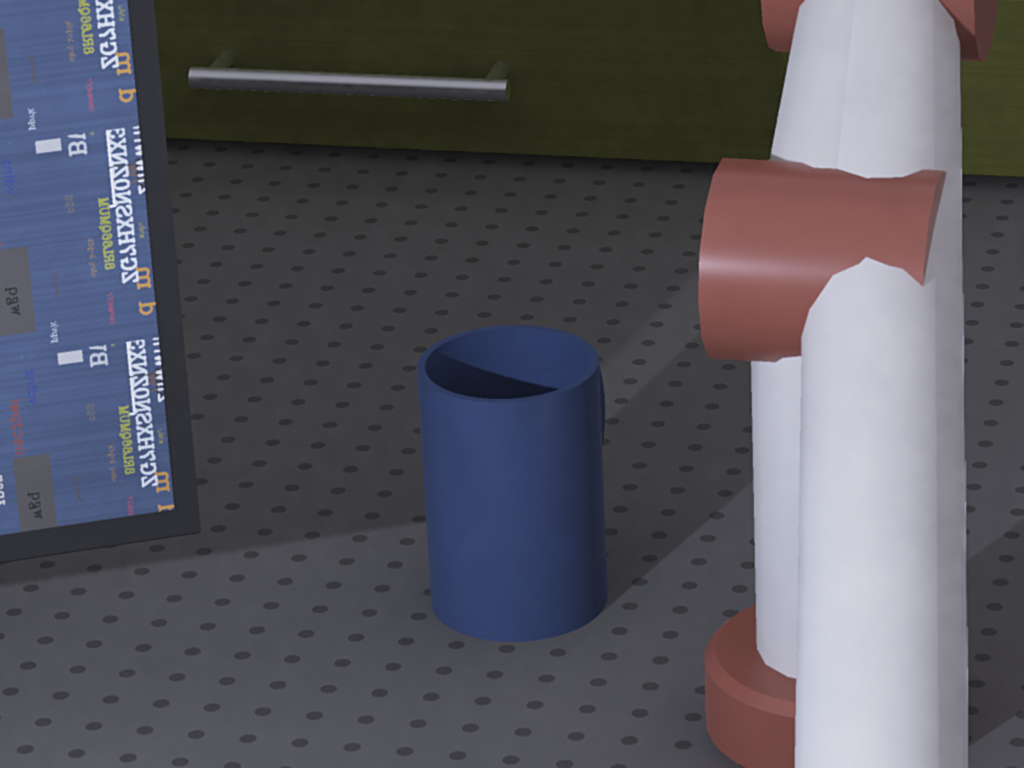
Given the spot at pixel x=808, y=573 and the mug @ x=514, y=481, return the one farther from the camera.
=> the mug @ x=514, y=481
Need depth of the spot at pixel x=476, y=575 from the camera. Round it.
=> 1.5 m
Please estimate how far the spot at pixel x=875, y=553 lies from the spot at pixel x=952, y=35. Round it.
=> 0.2 m
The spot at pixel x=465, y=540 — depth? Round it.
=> 1.5 m
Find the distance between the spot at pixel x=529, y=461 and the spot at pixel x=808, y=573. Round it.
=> 0.2 m
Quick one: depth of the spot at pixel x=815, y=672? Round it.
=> 1.2 m
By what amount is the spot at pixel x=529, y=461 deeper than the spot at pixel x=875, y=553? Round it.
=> 0.2 m
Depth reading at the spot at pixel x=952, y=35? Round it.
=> 1.4 m
